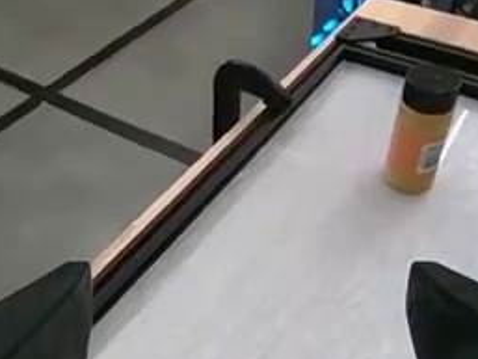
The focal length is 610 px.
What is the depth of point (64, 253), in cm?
168.5
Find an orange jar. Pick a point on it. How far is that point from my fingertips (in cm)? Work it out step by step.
Where the fingertips would meet: pixel (257, 293), depth ≈ 11.0 cm
Orange jar: pixel (430, 82), depth ≈ 49.6 cm
Forward = object depth - fingertip depth = 49.6 - 11.0 = 38.6 cm
Right of the fingertips ≈ 17.9 cm
Down from the fingertips ≈ -10.6 cm
Distance = √(forward² + right² + down²) = √(38.6² + 17.9² + (-10.6)²) = 43.8 cm
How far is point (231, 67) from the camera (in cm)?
65.8
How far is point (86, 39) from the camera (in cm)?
261.7
